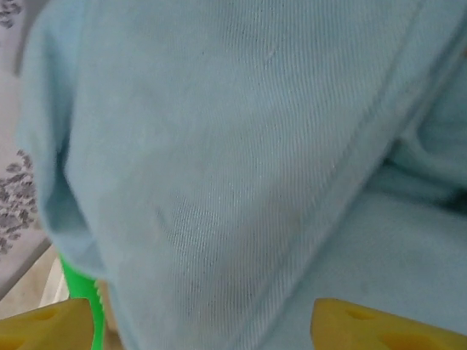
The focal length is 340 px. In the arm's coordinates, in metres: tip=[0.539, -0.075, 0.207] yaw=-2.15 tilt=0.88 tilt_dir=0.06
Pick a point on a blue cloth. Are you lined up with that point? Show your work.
Blue cloth: pixel (251, 151)
Where the gripper would land if lowered straight down: (252, 304)
Gap right in the picture: about 0.005 m
Gap up in the picture: about 0.054 m
Picture right, in the arm's axes = (cos(yaw), sin(yaw)) = (cos(-2.15), sin(-2.15)) = (-0.547, -0.837)
Picture up, in the arm's axes = (-sin(yaw), cos(yaw)) = (0.837, -0.547)
Move = gap right * picture right + gap up * picture up = 0.005 * (-0.547, -0.837) + 0.054 * (0.837, -0.547) = (0.042, -0.034) m
Target = tip + move = (0.539, -0.075) + (0.042, -0.034) = (0.581, -0.109) m
Length of the move = sqrt(0.042^2 + (-0.034)^2) = 0.054 m
Lined up (within 0.02 m)? 0.054 >= 0.02, so no
